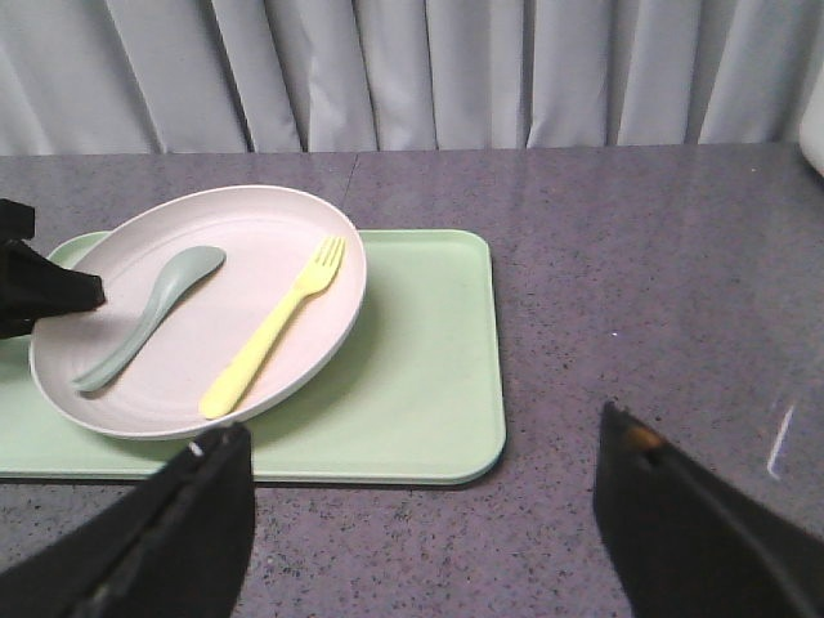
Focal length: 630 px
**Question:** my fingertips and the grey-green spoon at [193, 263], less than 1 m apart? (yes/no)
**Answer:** yes

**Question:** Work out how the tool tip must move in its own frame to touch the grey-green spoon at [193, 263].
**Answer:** left: 0.179 m, down: 0.087 m, forward: 0.392 m

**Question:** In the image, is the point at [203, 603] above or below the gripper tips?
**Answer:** below

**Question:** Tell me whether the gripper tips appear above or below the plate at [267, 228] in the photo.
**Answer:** below

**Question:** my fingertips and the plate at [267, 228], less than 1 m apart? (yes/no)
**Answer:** yes

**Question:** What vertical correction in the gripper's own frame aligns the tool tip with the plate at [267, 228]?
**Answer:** down: 0.064 m

